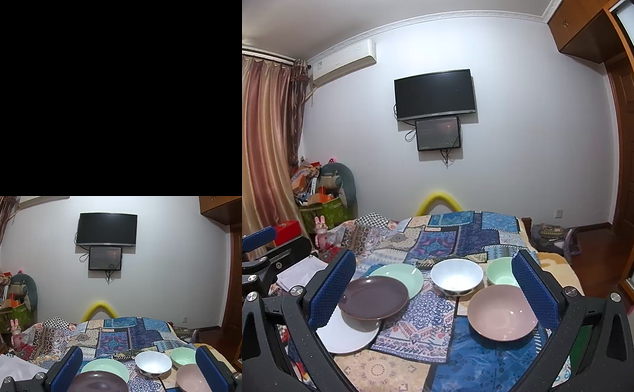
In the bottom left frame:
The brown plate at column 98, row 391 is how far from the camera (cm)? 35 cm
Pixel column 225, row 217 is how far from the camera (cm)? 145 cm
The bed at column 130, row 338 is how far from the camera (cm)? 87 cm
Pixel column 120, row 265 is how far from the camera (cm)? 164 cm
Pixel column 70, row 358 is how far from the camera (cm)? 9 cm
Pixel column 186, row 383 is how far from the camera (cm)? 36 cm
